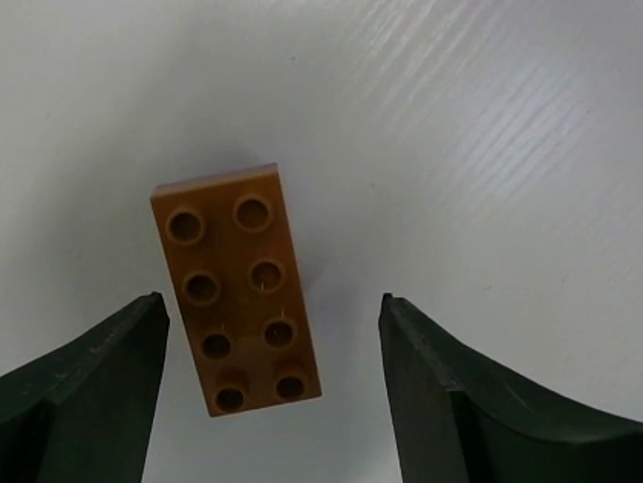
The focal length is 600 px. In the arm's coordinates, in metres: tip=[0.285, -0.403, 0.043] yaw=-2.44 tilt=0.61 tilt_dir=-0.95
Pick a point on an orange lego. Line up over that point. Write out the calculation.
Orange lego: at (238, 285)
Spot straight below the gripper: (271, 306)
Offset right in the image ≈ -0.008 m
Offset up in the image ≈ 0.006 m
Image right, in the arm's axes = (cos(yaw), sin(yaw)) = (cos(-2.44), sin(-2.44)) = (-0.764, -0.645)
Image up, in the arm's axes = (-sin(yaw), cos(yaw)) = (0.645, -0.764)
Move = offset right × image right + offset up × image up = -0.008 × (-0.764, -0.645) + 0.006 × (0.645, -0.764) = (0.010, 0.001) m
Target = tip + move = (0.285, -0.403) + (0.010, 0.001) = (0.295, -0.402) m
Distance to move = √(0.010² + 0.001²) = 0.010 m
Lined up before the move (within 0.02 m)? 0.010 < 0.02, so yes
